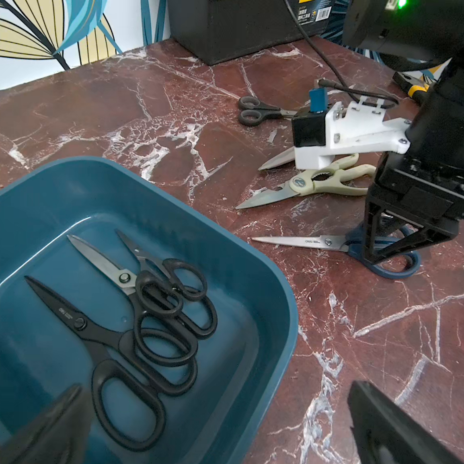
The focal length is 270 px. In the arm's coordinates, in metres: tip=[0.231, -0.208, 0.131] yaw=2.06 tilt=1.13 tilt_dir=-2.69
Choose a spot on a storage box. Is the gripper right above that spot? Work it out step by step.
Storage box: at (42, 217)
Where the gripper would land: (207, 427)
Gap right in the image: about -0.157 m
Gap up in the image: about 0.150 m
Image right, in the arm's axes = (cos(yaw), sin(yaw)) = (cos(2.06), sin(2.06)) = (-0.470, 0.883)
Image up, in the arm's axes = (-sin(yaw), cos(yaw)) = (-0.883, -0.470)
Move = gap right * image right + gap up * image up = -0.157 * (-0.470, 0.883) + 0.150 * (-0.883, -0.470) = (-0.059, -0.209) m
Goal = tip + move = (0.231, -0.208) + (-0.059, -0.209) = (0.172, -0.417) m
Length of the move = sqrt((-0.059)^2 + (-0.209)^2) = 0.217 m
Lined up (within 0.02 m)? 0.217 >= 0.02, so no
